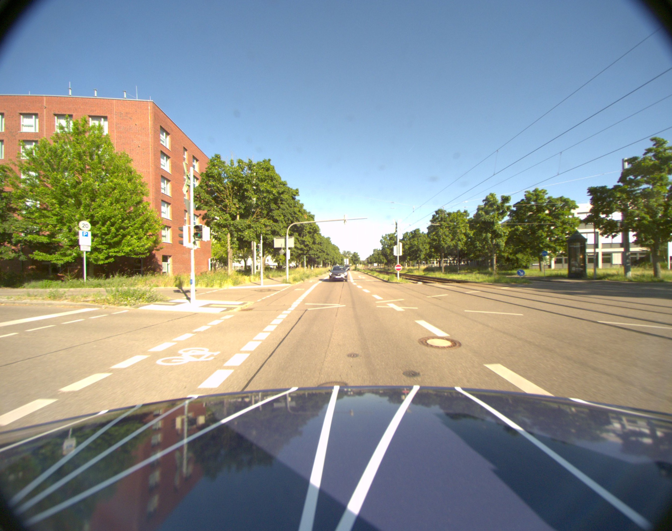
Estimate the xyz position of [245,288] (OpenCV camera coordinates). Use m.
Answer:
(-6.38, 1.44, 16.48)

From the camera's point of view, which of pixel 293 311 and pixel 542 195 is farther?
pixel 542 195

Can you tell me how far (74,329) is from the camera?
20.4 feet

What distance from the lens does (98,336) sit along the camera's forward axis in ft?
18.6

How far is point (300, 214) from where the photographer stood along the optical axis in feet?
90.0

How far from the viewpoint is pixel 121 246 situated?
61.3ft

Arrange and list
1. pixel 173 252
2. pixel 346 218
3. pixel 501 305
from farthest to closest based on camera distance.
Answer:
pixel 173 252 → pixel 346 218 → pixel 501 305

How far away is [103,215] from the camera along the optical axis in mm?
17447

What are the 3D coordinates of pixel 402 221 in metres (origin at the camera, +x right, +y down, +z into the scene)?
(5.96, -4.31, 21.68)

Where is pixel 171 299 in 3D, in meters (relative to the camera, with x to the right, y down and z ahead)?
(-7.86, 1.50, 11.17)

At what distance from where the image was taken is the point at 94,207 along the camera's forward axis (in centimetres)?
1760

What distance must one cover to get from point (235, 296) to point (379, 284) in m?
11.1

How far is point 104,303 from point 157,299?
1568mm

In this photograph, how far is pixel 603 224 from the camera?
21.4 metres

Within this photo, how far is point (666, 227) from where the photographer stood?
2007 cm

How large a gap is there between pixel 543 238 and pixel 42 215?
166ft

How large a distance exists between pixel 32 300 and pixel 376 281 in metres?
21.3

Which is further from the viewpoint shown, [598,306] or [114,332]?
[598,306]

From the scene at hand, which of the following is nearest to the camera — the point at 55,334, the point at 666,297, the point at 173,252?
the point at 55,334

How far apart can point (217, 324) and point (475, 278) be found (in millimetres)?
24699

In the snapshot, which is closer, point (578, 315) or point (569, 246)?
point (578, 315)

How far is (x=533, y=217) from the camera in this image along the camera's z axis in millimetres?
32542

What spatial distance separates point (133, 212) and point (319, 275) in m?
20.3
